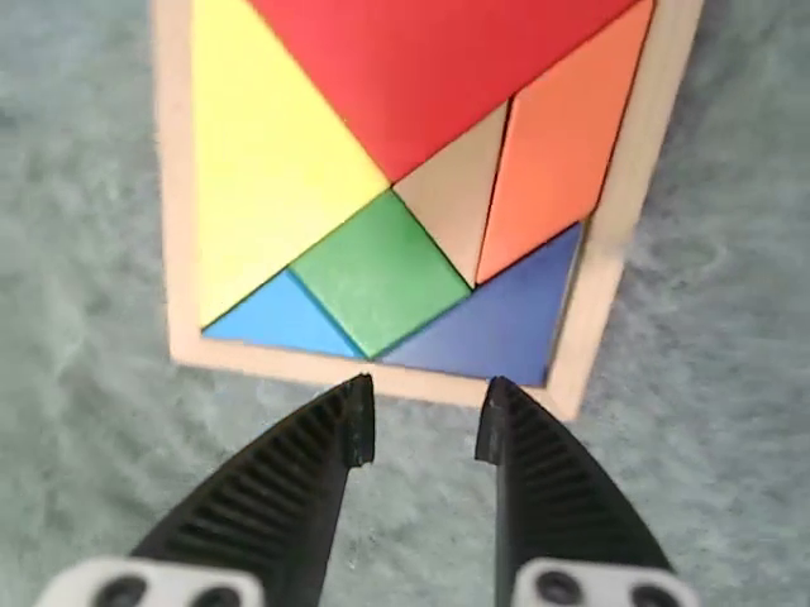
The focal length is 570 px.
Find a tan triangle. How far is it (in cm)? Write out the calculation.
Location: (457, 197)
Opposite edges: (406, 176), (490, 192)
Size in pixels = √((490 - 406)² + (192 - 176)²) = 86 px
Actual size ≈ 2.3 cm
Distance = focal length × actual size / size in pixels = 570 × 2.3 / 86 = 15.2 cm
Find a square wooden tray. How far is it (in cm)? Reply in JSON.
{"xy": [619, 252], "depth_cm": 15.4}
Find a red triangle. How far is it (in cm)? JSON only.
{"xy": [430, 77], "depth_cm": 14.0}
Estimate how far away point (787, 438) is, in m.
0.178
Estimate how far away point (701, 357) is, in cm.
17.1
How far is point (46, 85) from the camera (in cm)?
15.7
